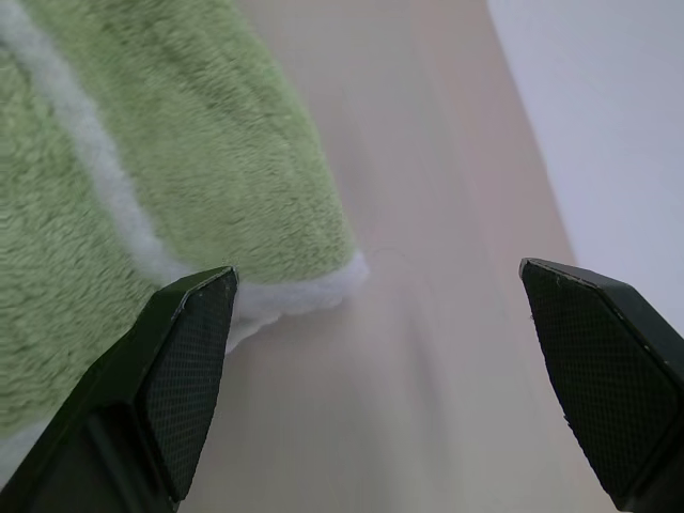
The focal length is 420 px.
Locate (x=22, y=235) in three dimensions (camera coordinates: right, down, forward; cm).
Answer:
(-6.1, -0.4, 8.1)

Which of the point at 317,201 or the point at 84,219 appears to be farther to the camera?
the point at 317,201

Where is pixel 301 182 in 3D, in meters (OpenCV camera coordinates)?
(-0.010, -0.021, 0.123)

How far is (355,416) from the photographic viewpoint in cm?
15.0

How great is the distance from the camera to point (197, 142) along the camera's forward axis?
4.26 inches

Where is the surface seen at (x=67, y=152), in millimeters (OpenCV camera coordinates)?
(-57, -22, 88)

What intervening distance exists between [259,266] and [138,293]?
0.030m

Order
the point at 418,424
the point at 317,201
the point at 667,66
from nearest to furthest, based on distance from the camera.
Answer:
the point at 317,201, the point at 418,424, the point at 667,66

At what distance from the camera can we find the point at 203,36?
0.358 feet

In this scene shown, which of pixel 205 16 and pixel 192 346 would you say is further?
pixel 205 16

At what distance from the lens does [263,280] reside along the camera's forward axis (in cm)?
11.1

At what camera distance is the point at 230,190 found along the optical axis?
11.1 cm

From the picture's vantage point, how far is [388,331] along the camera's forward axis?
0.178 metres

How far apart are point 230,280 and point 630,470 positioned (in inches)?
3.06

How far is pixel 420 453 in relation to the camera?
172mm

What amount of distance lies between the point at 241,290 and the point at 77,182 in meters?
0.043

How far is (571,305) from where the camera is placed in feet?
0.265

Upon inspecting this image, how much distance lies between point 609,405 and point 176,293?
0.076m

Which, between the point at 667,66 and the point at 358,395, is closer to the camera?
the point at 358,395

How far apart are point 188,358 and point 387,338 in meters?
0.116

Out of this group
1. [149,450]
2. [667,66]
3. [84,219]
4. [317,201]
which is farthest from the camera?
[667,66]

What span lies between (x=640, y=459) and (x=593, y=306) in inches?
0.95

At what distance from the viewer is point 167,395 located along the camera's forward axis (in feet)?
0.210
